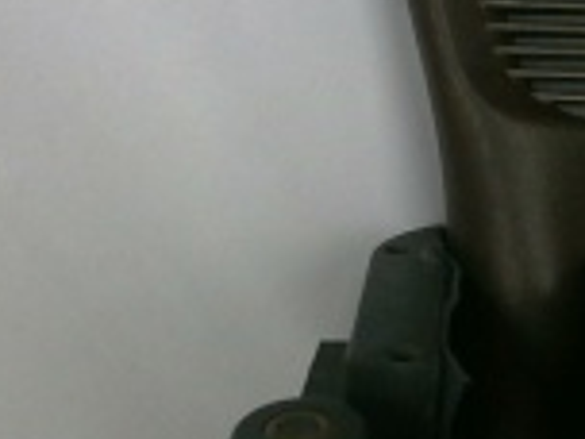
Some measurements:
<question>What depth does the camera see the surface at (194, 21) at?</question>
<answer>10.6 cm</answer>
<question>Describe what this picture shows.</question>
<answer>A dark gripper part touches or sits beside a dark brown object with a ridged section, against a plain pale grey surface.</answer>
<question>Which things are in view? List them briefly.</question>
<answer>Dark brown object with ridges, dark gripper part, pale surface</answer>
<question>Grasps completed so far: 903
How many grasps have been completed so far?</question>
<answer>So far, 903 grasps have been completed.</answer>
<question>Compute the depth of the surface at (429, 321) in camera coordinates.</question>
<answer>7.5 cm</answer>
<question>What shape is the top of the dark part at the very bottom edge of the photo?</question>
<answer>It is rounded.</answer>
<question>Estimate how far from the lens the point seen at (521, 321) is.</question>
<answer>8.2 cm</answer>
